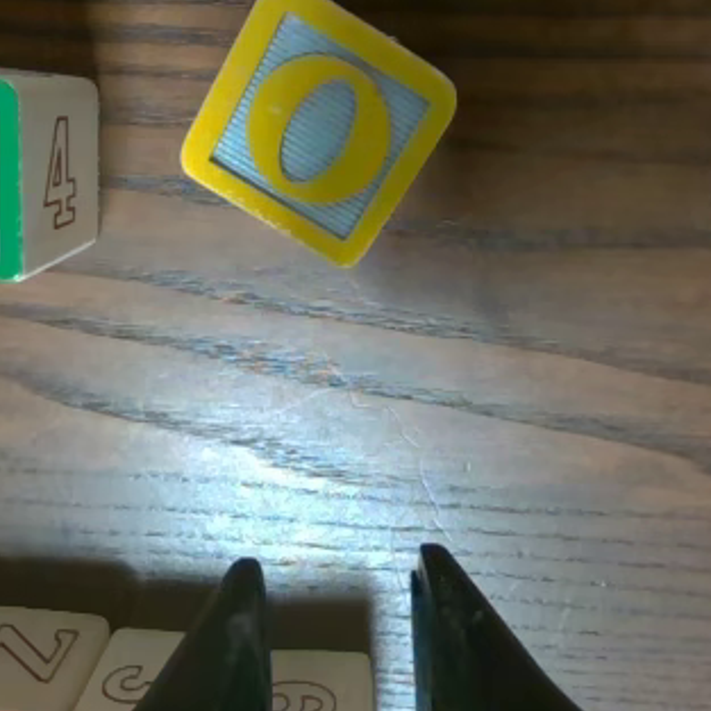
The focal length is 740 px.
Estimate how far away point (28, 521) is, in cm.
16.4
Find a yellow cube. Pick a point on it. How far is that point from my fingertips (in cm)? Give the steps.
Where the fingertips would meet: at (318, 614), depth ≈ 9.5 cm
Yellow cube: at (323, 116), depth ≈ 9.9 cm
Forward = object depth - fingertip depth = 9.9 - 9.5 = 0.4 cm
Right of the fingertips ≈ 0.1 cm
Down from the fingertips ≈ -6.5 cm
Total distance = sqrt(forward^2 + right^2 + down^2) = sqrt(0.4^2 + 0.1^2 + (-6.5)^2) = 6.5 cm
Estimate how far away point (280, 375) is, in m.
0.15
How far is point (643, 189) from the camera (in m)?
0.13
